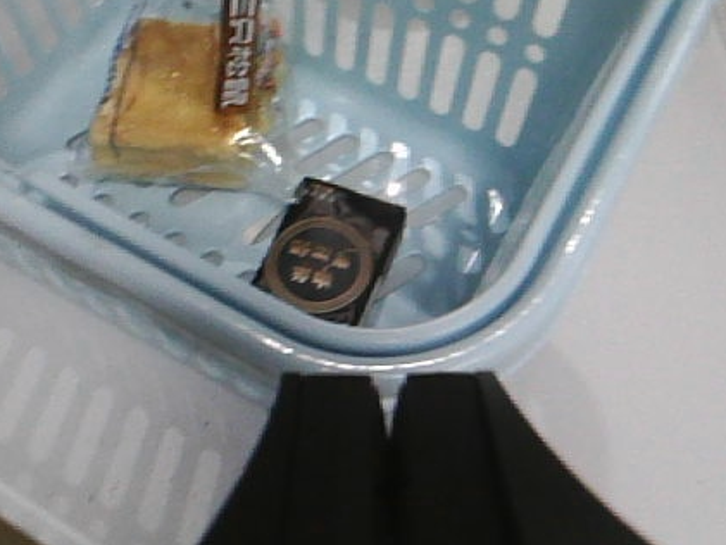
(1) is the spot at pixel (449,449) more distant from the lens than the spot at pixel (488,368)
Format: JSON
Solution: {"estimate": false}
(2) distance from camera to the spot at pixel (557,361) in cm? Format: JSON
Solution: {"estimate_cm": 40.9}
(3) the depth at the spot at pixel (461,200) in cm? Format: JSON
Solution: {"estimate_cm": 43.9}
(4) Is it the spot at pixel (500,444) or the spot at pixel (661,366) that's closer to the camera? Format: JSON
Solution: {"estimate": "spot at pixel (500,444)"}
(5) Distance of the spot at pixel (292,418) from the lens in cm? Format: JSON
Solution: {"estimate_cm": 10.3}
